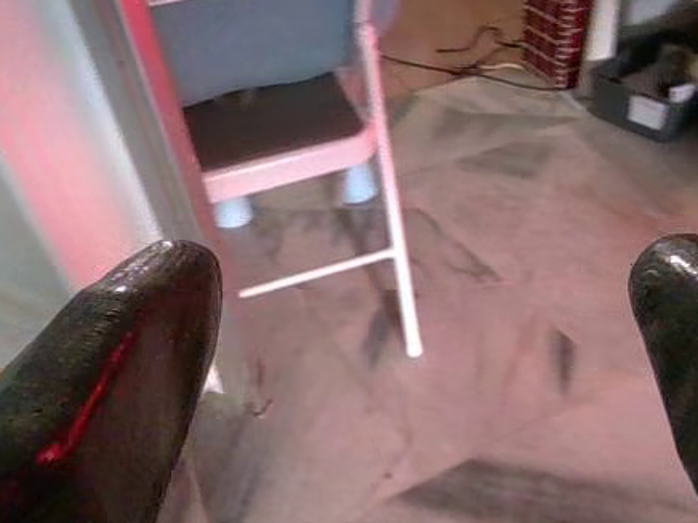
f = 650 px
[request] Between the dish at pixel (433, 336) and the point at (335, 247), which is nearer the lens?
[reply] not in frame
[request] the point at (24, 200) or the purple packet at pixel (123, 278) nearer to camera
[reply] can't see any purple packet
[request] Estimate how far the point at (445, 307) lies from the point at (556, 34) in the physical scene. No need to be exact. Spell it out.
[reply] eighty-one centimetres
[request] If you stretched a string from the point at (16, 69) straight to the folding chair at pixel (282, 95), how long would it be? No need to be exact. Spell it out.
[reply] forty-nine centimetres
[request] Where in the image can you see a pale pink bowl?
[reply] no pale pink bowl visible
